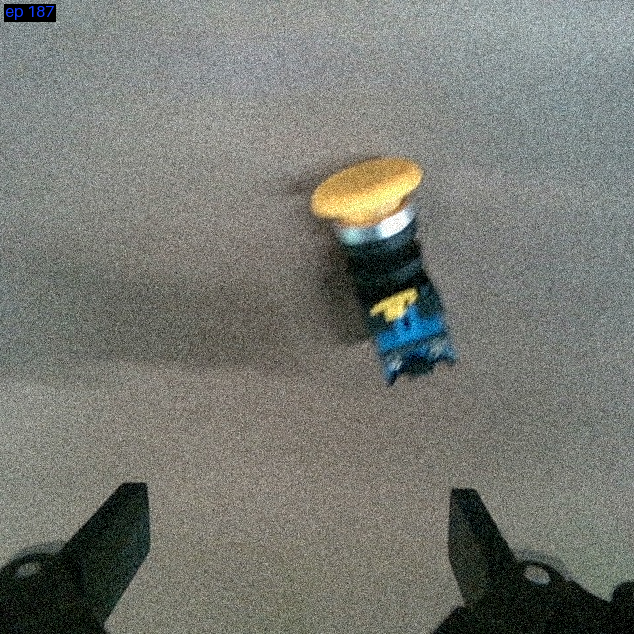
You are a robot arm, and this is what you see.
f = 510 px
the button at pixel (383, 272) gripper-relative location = Right: 2.9 cm, up: 7.8 cm, forward: 2.5 cm
